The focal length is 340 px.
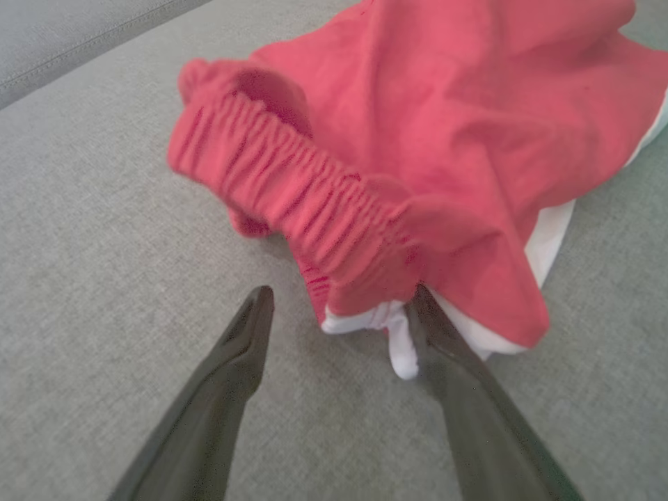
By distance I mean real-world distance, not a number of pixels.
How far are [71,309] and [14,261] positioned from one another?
43mm

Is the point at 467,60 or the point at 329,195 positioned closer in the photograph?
the point at 329,195

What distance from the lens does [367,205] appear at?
7.0 cm

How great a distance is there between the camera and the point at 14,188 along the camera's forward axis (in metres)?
0.165

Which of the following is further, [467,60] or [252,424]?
[467,60]

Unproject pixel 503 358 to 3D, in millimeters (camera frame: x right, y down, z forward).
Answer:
(55, 35, 107)

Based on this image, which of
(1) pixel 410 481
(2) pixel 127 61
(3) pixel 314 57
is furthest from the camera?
(2) pixel 127 61

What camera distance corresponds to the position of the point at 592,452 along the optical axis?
3.69 inches

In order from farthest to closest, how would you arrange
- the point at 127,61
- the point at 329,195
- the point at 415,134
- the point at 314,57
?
the point at 127,61
the point at 314,57
the point at 415,134
the point at 329,195

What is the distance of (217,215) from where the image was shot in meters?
0.140

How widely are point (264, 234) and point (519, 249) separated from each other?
85 millimetres

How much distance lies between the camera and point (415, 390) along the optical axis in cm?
10.1

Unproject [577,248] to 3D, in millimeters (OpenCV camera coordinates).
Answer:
(94, -1, 128)

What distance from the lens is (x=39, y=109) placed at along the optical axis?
0.220 m

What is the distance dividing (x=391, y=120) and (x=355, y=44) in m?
0.046

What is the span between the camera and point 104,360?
0.109 m

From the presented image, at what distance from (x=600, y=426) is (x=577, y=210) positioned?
83 mm

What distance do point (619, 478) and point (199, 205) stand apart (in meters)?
0.172

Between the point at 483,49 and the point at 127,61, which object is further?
the point at 127,61

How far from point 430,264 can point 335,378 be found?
4.5cm

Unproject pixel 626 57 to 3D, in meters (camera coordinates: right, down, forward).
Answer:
(0.167, -0.111, 0.188)

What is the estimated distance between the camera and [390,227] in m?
0.074

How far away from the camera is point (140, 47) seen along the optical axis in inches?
10.13
